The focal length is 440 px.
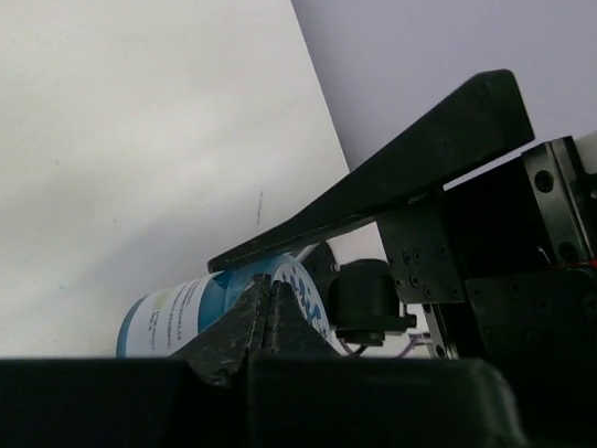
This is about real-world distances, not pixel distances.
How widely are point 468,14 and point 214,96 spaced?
34.2 cm

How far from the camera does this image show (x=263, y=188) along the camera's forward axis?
0.513m

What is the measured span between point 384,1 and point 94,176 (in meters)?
0.459

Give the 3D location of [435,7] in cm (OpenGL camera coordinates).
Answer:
(17.7, 28.1, -57.1)

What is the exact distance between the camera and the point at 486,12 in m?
0.547

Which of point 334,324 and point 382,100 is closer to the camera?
point 334,324

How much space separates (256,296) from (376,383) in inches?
3.60

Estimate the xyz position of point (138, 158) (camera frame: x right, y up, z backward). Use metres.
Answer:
(-0.141, 0.058, -0.381)

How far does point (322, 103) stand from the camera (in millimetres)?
648

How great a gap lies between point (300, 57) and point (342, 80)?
0.087 meters

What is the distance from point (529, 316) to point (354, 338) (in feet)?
1.077

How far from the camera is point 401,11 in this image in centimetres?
59.3

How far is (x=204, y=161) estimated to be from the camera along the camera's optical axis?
44.3 cm

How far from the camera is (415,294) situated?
0.178m

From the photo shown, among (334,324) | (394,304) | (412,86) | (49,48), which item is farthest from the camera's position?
(412,86)

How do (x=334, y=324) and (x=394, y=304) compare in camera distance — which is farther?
(x=334, y=324)

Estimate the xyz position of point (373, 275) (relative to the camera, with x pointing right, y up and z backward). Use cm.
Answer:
(7.5, -5.2, -43.7)

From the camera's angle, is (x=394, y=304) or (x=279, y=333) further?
(x=394, y=304)

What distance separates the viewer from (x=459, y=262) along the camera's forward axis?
149 millimetres

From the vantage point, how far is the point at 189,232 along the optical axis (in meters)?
0.416

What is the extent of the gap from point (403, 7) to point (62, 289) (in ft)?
1.764

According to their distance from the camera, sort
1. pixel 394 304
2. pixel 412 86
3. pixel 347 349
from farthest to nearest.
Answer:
1. pixel 412 86
2. pixel 347 349
3. pixel 394 304

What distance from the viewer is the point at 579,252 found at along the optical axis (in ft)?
0.360
